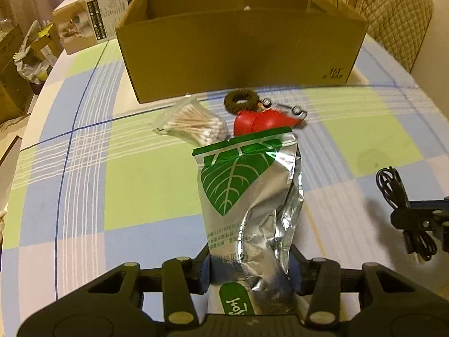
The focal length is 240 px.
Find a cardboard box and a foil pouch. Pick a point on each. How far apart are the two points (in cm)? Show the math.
Cardboard box: pixel (186, 38), depth ≈ 23.3 cm
Foil pouch: pixel (250, 175), depth ≈ 13.8 cm
Difference across the image ≈ 18.4 cm
Depth difference = 23.3 − 13.8 = 9.5 cm
Straight-line distance = √(difference across the image² + depth difference²) = √(18.4² + 9.5²) = 20.7 cm
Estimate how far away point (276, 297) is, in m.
0.117
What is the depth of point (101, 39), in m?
0.386
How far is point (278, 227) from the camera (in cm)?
13.3
